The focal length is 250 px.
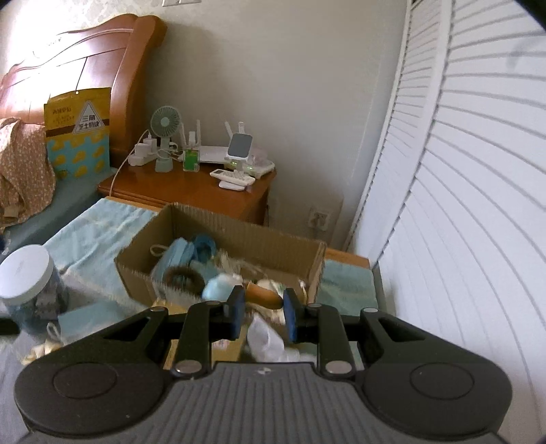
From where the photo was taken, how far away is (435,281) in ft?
0.76

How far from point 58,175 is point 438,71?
1048mm

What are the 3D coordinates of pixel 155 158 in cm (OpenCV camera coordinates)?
(-39.4, -27.4, 83.6)

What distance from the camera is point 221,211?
0.61 meters

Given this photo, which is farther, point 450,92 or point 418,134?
point 418,134

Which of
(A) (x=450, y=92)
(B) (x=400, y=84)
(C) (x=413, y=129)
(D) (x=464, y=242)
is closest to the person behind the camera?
(D) (x=464, y=242)

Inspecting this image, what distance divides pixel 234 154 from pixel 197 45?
49.4 centimetres

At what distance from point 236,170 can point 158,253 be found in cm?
49.2

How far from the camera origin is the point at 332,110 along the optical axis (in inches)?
30.20

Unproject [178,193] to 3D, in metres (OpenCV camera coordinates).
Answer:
(-0.229, -0.111, 0.653)

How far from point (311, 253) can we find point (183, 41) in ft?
3.02

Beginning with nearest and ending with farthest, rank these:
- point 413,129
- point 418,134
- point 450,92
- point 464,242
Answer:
point 464,242, point 450,92, point 418,134, point 413,129

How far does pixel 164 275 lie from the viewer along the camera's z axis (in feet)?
0.87

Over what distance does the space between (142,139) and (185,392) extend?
972 mm

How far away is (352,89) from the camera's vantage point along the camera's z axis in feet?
2.33

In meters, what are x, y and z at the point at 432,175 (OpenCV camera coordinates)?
(0.233, -0.082, 0.290)

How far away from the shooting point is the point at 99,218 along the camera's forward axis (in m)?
0.42

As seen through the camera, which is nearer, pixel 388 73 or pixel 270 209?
pixel 388 73

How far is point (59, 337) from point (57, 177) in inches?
29.22

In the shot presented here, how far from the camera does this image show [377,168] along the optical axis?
0.74 meters

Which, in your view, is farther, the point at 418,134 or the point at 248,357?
the point at 418,134

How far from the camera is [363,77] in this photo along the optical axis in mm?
677

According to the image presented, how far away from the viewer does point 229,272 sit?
333 mm
